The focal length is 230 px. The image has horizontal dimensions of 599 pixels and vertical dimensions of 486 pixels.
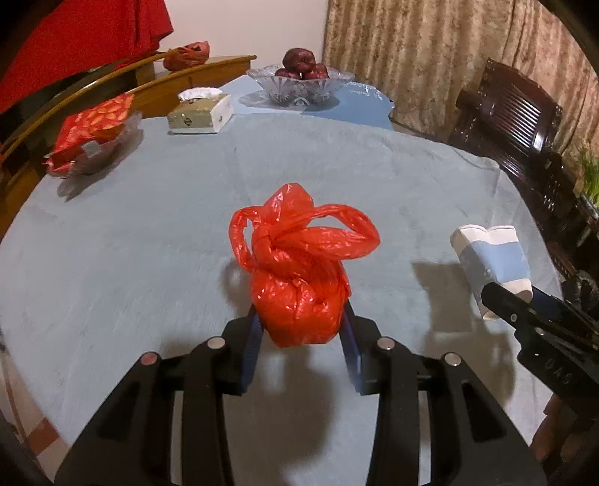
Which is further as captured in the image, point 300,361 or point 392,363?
point 300,361

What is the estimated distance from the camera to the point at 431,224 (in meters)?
0.25

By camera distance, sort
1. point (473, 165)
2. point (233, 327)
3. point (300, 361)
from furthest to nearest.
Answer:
point (473, 165) → point (300, 361) → point (233, 327)

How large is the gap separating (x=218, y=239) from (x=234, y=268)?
0.04 m

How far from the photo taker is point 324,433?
0.399 ft

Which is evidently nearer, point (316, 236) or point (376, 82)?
point (316, 236)

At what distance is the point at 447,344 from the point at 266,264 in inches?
6.93

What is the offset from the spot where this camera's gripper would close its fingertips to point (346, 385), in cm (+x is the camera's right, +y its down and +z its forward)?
(3.3, 7.0, 1.5)

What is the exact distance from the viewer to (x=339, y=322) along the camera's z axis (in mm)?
104

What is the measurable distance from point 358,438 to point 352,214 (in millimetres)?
156

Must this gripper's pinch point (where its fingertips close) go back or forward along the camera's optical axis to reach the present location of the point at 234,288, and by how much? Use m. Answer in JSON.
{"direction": "forward", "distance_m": 0.062}

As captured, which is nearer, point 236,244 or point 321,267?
point 321,267

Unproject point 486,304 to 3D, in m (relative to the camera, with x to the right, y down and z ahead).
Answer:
(0.133, 0.042, 0.122)

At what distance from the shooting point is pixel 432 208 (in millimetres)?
269

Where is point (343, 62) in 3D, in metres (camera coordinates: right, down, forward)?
(0.415, -1.828, 1.737)

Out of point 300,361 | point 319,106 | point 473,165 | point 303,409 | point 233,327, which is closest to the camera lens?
point 233,327

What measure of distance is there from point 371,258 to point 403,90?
2155 millimetres

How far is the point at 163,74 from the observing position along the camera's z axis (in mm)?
762

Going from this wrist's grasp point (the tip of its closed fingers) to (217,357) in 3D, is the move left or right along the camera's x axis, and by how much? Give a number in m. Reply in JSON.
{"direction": "left", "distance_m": 0.029}

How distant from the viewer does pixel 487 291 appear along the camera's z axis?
12.2 cm

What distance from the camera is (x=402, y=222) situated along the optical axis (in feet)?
0.82

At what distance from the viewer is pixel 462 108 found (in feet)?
2.74

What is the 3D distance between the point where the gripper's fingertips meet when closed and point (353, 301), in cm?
7.4

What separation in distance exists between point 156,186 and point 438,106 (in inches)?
85.46

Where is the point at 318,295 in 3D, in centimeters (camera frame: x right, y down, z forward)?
(0.8, 2.4, 10.6)

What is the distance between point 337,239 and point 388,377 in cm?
6.6

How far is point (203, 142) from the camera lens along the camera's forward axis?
359 mm
